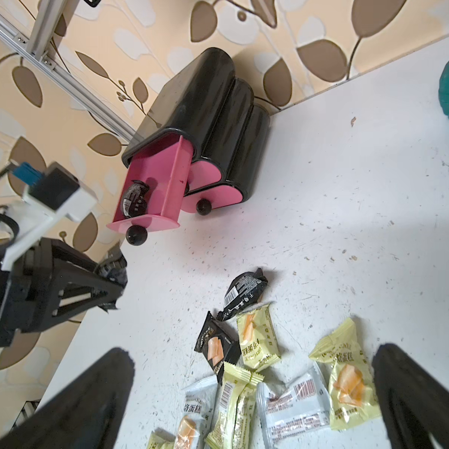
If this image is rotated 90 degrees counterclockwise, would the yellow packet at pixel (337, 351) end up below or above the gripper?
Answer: above
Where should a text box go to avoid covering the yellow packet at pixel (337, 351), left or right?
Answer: left
